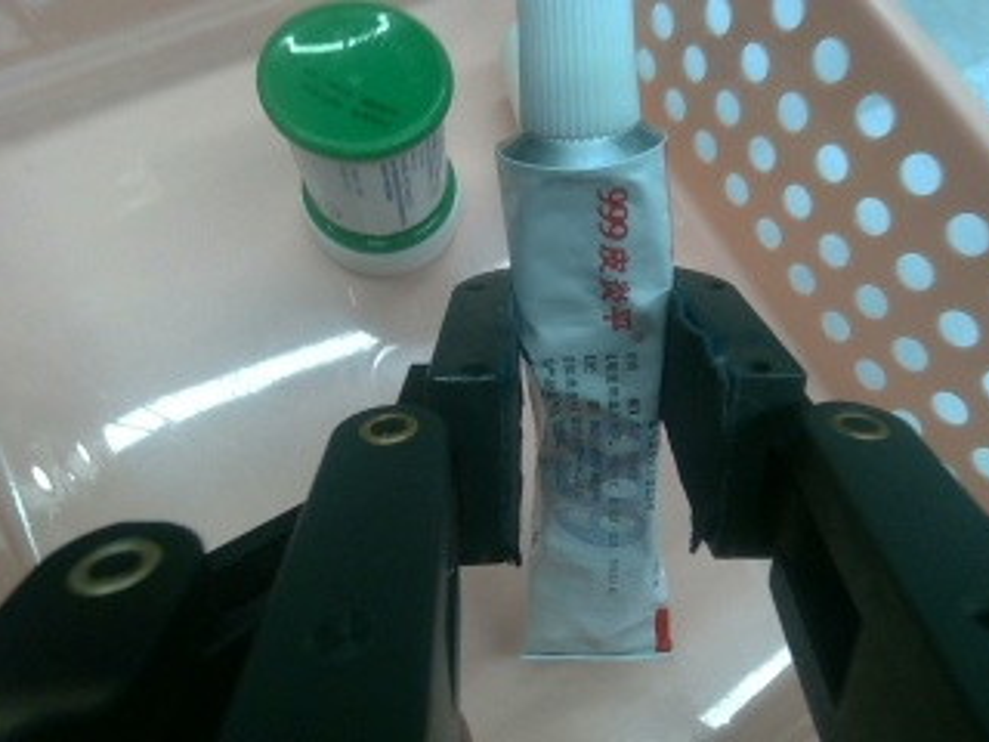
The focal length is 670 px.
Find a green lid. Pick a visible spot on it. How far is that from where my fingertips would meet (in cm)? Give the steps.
Where the fingertips would meet: at (583, 342), depth ≈ 10.8 cm
Green lid: at (353, 72), depth ≈ 13.6 cm
Forward = object depth - fingertip depth = 13.6 - 10.8 = 2.8 cm
Right of the fingertips ≈ -4.6 cm
Down from the fingertips ≈ -5.6 cm
Distance = √(forward² + right² + down²) = √(2.8² + (-4.6)² + (-5.6)²) = 7.8 cm
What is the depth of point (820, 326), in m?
0.18
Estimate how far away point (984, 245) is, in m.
0.13
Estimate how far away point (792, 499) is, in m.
0.08
